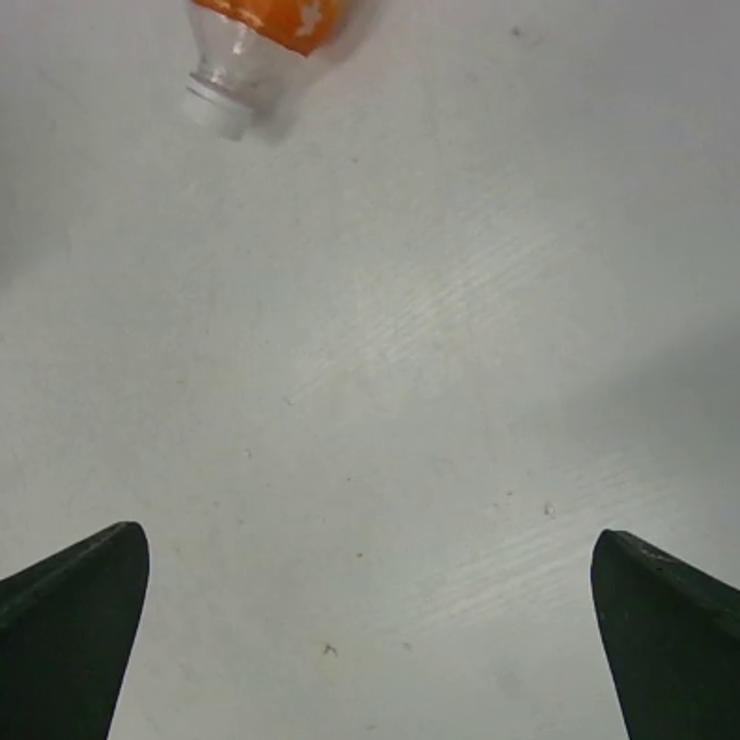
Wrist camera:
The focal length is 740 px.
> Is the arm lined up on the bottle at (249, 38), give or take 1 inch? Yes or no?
No
